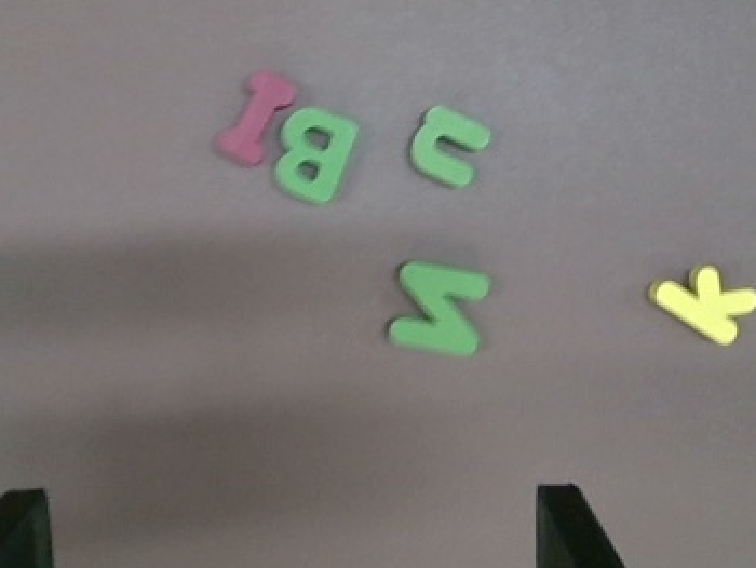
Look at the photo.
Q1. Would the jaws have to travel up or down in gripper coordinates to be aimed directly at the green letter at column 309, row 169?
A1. Up.

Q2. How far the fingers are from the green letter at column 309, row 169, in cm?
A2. 15.1 cm.

